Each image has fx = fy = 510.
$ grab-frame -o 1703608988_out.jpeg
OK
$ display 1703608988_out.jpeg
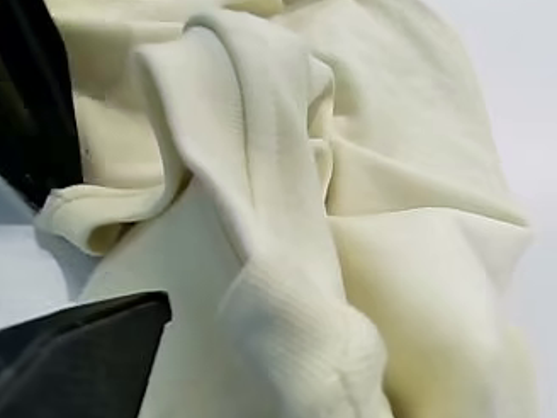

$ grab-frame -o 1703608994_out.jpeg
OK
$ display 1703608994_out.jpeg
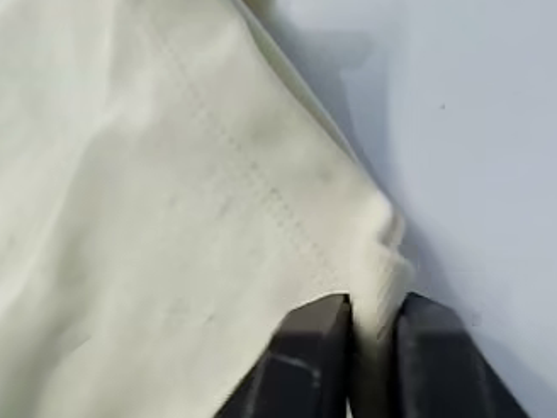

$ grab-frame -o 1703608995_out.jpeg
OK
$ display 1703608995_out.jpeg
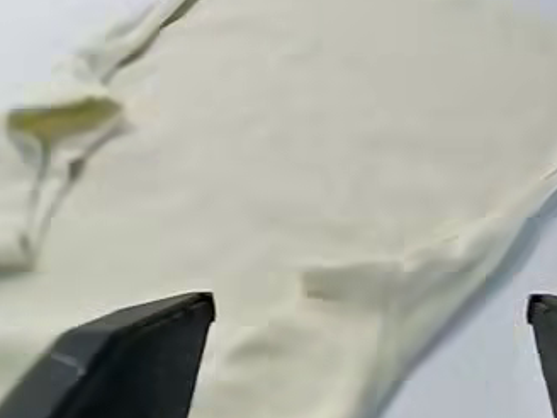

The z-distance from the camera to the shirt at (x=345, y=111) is 30.9 cm.
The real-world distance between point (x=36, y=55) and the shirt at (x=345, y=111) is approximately 19.7 cm.
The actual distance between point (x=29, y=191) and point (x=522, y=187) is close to 24.8 cm.
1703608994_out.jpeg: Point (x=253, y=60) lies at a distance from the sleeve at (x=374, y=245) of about 5.0 cm.
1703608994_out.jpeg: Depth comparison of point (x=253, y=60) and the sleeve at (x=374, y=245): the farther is point (x=253, y=60).
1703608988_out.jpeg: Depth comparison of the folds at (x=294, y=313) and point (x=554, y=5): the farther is point (x=554, y=5).
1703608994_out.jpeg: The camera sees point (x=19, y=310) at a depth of 12.3 cm.
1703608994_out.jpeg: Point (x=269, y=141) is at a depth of 11.4 cm.
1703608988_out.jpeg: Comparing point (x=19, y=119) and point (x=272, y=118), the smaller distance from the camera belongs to point (x=272, y=118).
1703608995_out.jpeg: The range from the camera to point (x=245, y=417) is 19.6 cm.
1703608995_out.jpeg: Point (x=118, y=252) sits 25.6 cm from the camera.
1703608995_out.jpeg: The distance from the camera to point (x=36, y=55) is 36.7 cm.
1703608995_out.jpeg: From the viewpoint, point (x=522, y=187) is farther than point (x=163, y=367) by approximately 17.3 cm.
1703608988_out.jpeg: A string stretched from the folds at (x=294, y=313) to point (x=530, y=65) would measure 30.6 cm.
